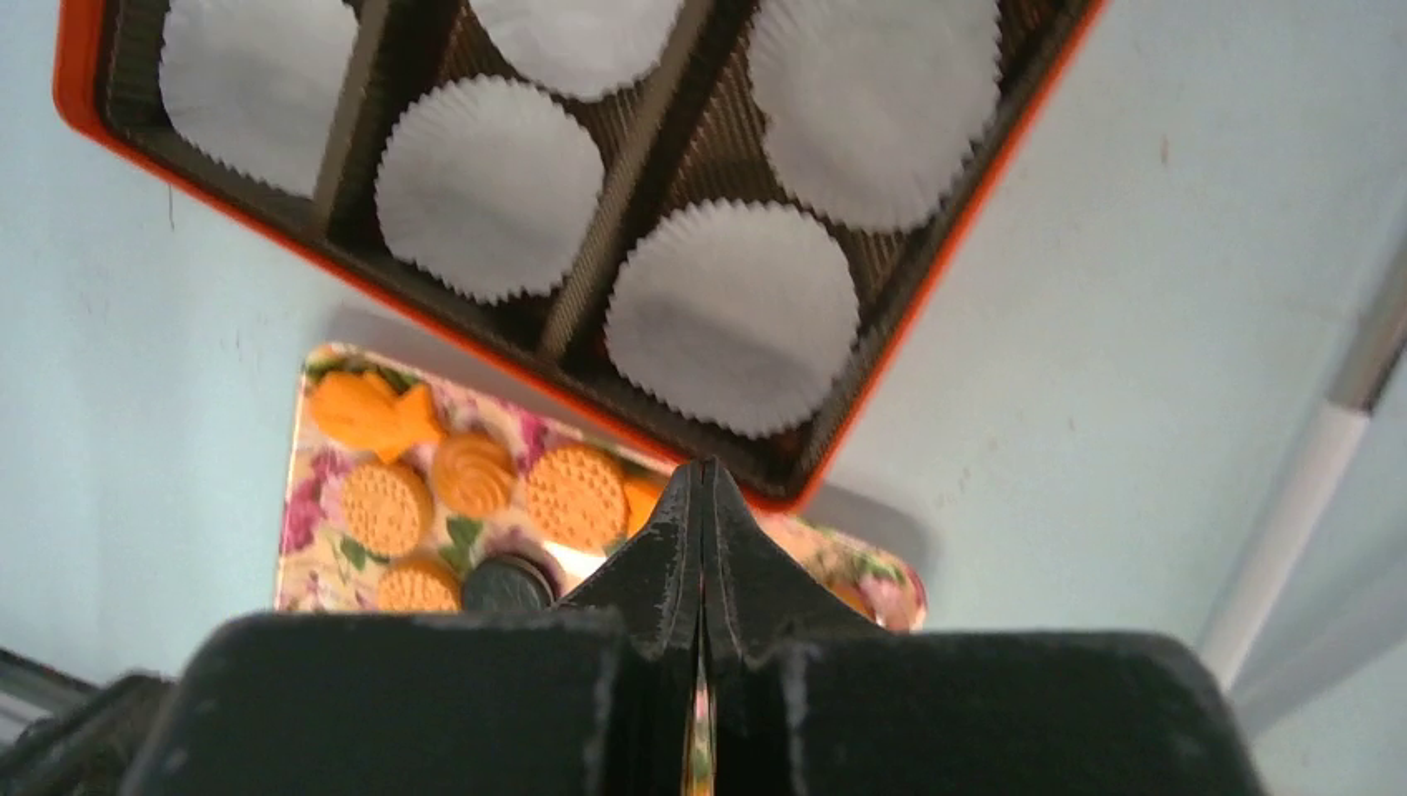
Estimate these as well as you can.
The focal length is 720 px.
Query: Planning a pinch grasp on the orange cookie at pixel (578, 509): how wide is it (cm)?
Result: Roughly 4.8 cm
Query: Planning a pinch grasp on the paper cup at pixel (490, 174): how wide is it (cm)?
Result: Roughly 8.9 cm
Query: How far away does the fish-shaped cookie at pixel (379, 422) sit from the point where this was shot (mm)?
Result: Roughly 323 mm
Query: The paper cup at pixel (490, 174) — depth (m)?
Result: Roughly 0.280 m
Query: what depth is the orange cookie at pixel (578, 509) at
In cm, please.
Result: Roughly 31.4 cm
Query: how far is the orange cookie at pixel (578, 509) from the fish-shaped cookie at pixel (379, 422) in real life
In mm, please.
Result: Roughly 100 mm
